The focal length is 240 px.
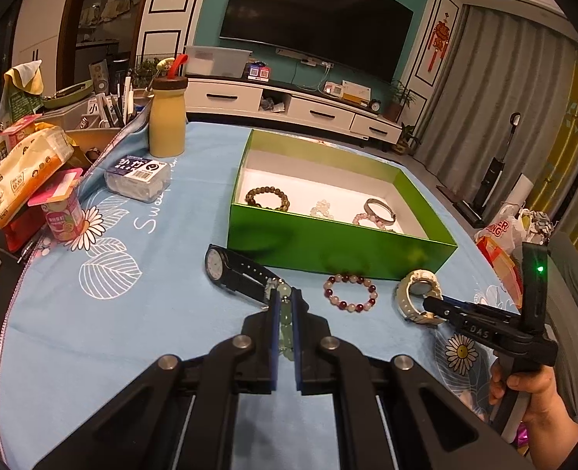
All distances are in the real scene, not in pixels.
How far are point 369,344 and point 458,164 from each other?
2.630 meters

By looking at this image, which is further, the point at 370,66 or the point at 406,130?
the point at 406,130

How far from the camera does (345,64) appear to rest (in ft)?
5.688

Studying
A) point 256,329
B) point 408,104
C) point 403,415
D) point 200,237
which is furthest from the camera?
point 408,104

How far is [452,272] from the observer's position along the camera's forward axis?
0.334 m

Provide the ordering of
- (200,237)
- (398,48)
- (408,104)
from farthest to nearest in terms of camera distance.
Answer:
(408,104) > (398,48) > (200,237)

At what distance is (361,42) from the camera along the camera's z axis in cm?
158.3

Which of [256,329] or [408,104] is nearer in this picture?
[256,329]

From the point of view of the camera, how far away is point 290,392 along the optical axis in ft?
0.525

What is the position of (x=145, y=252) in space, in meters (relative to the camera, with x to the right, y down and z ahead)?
(-0.151, 0.018, 0.218)

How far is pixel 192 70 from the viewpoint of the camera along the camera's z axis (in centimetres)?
132.8

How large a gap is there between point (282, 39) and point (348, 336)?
7.055ft

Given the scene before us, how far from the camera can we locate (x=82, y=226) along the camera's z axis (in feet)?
0.678

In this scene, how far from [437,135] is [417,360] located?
113.05 inches

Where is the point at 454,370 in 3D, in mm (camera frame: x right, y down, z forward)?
(199, 160, 198)

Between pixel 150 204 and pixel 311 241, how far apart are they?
21.1cm

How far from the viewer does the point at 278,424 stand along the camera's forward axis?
138mm

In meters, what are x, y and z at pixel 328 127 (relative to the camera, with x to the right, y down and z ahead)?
(0.348, -0.942, 1.933)

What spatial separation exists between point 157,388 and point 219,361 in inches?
0.89

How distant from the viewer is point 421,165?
8.123ft

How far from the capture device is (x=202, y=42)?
138.4cm

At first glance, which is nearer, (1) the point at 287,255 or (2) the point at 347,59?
(1) the point at 287,255

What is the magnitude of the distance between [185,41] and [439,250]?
216.6 cm
